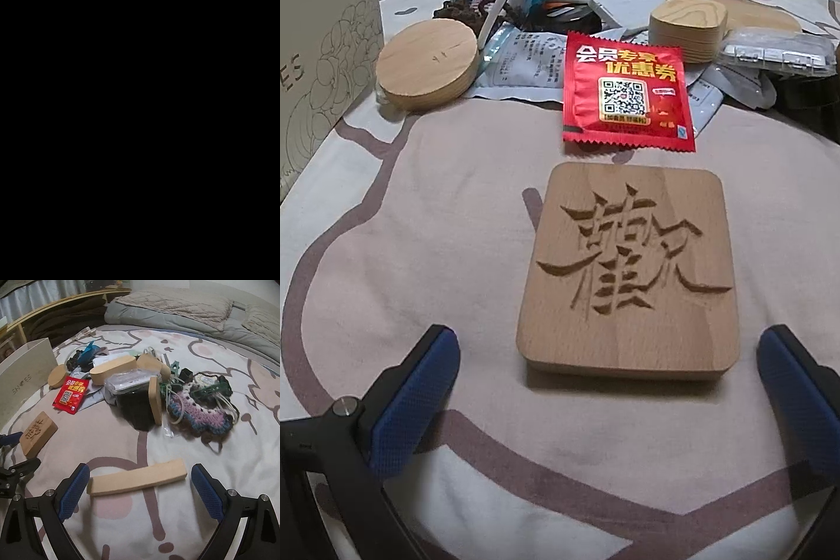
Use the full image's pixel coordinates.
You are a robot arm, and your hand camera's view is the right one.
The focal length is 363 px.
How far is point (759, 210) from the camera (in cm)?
14.1
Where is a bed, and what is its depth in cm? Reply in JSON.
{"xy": [468, 189], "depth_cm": 14.3}
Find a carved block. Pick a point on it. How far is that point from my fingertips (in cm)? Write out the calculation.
Where the fingertips would meet: pixel (605, 322), depth ~ 13.1 cm
Carved block: pixel (630, 271), depth ~ 10.6 cm
Forward = object depth - fingertip depth = 10.6 - 13.1 = -2.5 cm
Right of the fingertips ~ 0.8 cm
Down from the fingertips ~ -2.2 cm
Distance = sqrt(forward**2 + right**2 + down**2) = sqrt((-2.5)**2 + 0.8**2 + (-2.2)**2) = 3.4 cm
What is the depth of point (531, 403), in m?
0.092
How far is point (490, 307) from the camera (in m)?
0.110
